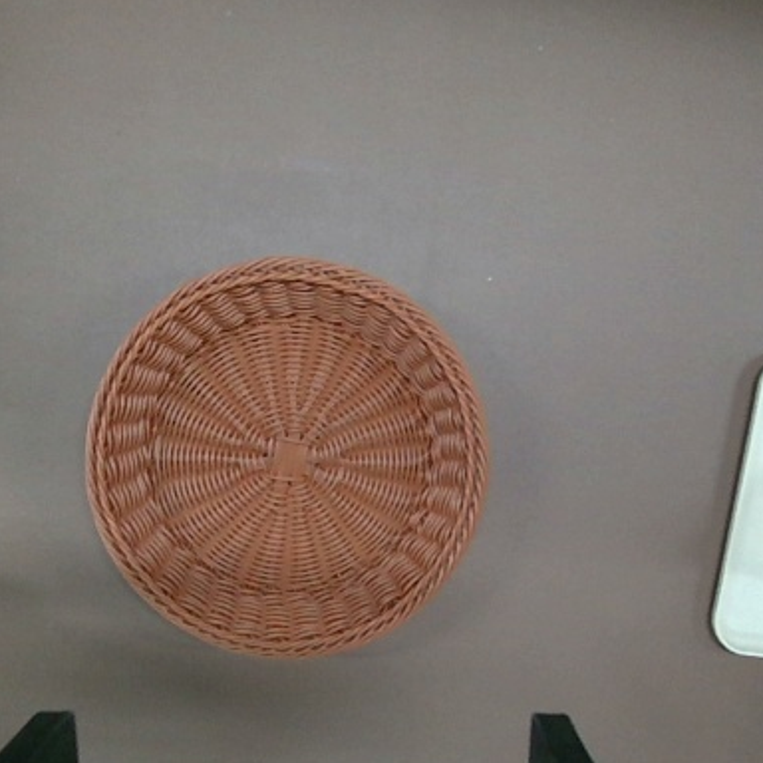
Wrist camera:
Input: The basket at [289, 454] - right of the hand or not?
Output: no
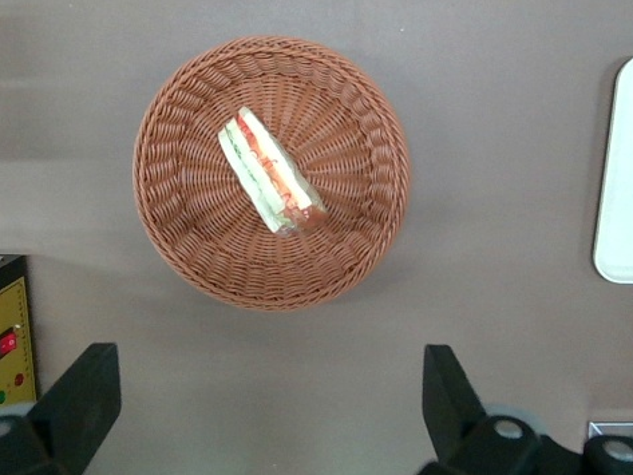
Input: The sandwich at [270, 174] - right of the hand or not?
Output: no
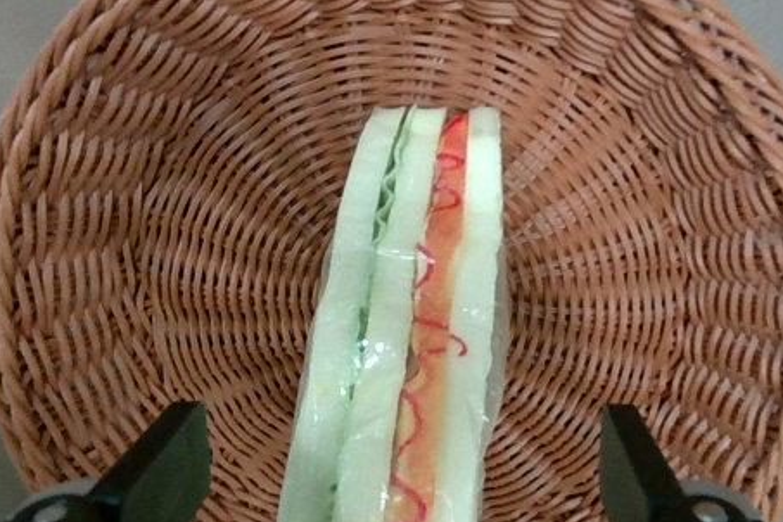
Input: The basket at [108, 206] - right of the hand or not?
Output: no
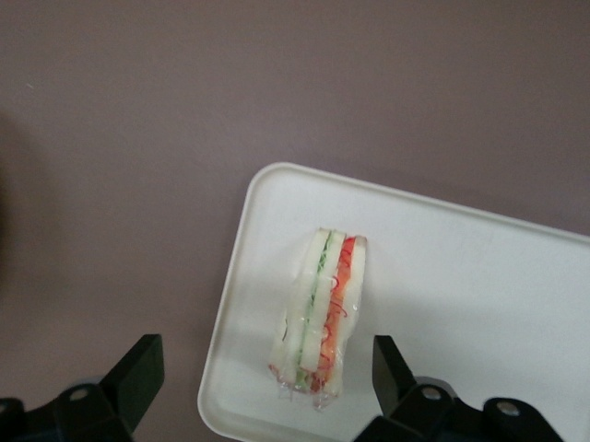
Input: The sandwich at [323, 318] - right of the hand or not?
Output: yes
